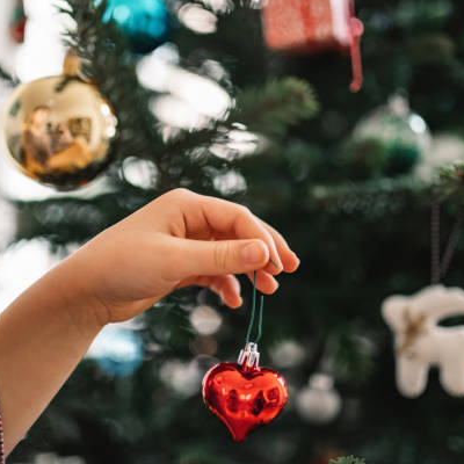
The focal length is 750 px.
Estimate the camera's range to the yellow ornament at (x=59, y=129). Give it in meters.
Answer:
0.415 m
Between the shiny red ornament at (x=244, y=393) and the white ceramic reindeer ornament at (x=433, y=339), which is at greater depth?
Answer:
The white ceramic reindeer ornament
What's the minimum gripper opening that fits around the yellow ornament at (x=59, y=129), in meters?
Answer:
0.062 m
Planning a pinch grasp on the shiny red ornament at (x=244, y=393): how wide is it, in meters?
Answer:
0.039 m
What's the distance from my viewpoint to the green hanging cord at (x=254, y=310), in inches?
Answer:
15.3 in
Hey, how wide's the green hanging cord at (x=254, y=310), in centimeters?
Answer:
0.5 cm
